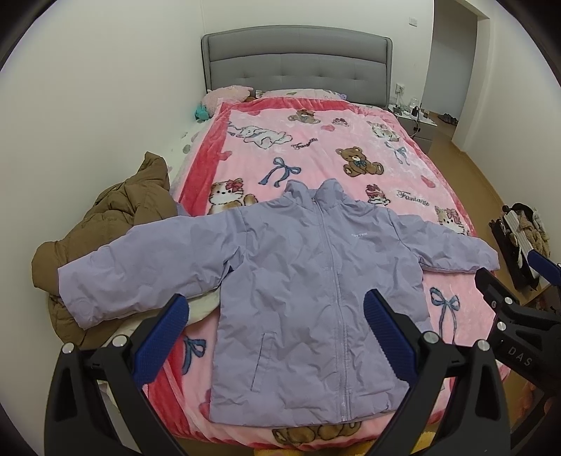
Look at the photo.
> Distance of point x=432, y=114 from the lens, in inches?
Estimated at 105.8 inches.
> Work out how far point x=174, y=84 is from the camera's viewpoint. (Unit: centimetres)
Roughly 96.4 centimetres.
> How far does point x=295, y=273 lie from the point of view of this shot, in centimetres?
Roughly 50.2 centimetres from the viewpoint.
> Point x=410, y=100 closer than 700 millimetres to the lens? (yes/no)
no
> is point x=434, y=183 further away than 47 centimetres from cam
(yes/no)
yes
